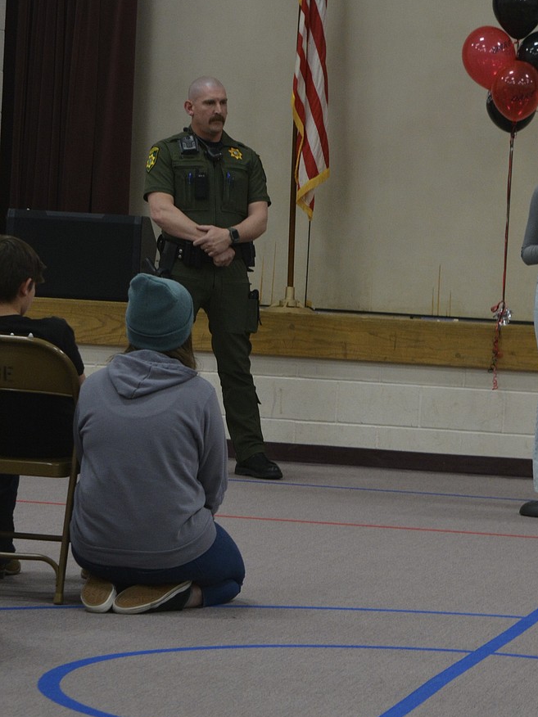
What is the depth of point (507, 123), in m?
15.884
